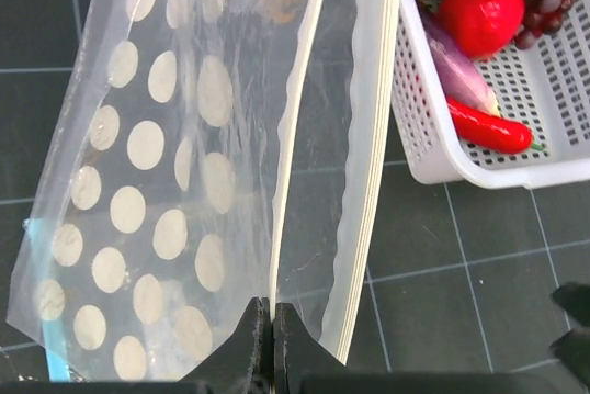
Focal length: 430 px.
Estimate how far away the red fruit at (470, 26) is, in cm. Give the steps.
Actual size ≈ 6.9 cm
Edges: (443, 26), (519, 26)
Size in the image = 519 − 443 = 76 px
Depth = focal length × actual size / size in the image = 430 × 6.9 / 76 = 39.0 cm
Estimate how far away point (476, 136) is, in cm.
41.6
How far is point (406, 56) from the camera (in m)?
0.35
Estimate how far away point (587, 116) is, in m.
0.44
